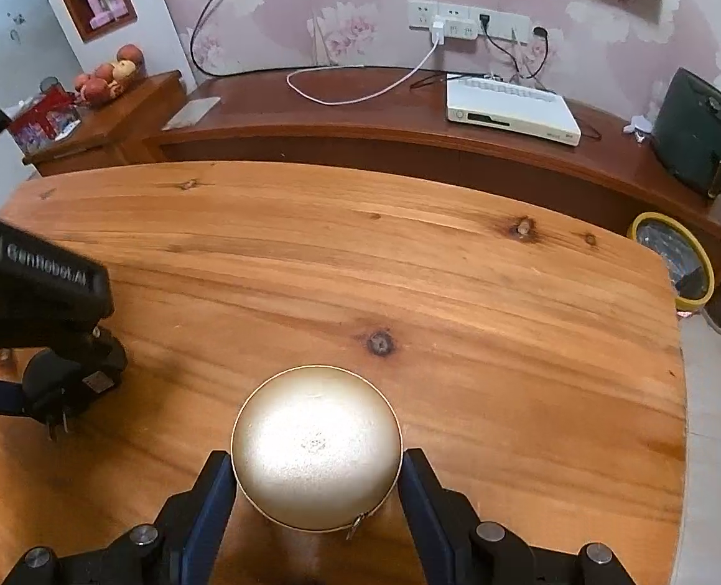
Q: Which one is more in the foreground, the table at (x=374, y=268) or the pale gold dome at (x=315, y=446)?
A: the pale gold dome
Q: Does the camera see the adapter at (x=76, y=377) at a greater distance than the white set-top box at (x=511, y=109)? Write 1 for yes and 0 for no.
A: 0
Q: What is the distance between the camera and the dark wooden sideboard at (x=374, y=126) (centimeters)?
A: 81.6 cm
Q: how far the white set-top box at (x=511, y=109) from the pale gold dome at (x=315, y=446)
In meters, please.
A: 0.910 m
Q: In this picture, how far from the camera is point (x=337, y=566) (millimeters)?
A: 116 mm
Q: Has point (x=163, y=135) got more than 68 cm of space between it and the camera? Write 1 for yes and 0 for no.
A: 1
